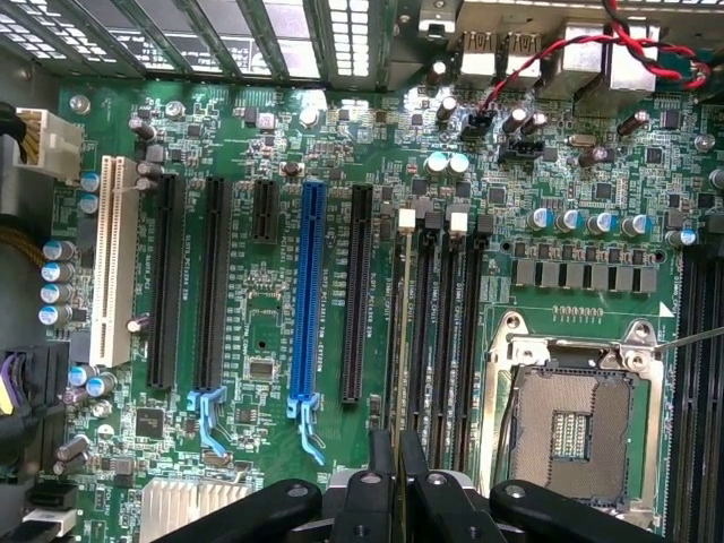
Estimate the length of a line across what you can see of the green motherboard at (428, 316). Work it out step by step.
True size ~ 23.7 cm
Opposite edges: (132, 311), (676, 322)
Size in the image = sqrt((676 - 132)**2 + (322 - 311)**2) = 544 px
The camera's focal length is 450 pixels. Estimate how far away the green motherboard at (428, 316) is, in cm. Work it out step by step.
Distance = focal length * true size / size in the image = 450 * 23.7 / 544 = 19.6 cm
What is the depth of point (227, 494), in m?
0.19
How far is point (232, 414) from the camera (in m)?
0.19
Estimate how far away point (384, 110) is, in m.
0.19
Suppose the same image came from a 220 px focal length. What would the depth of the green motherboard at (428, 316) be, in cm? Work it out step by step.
Distance = focal length * true size / size in the image = 220 * 23.7 / 544 = 9.6 cm
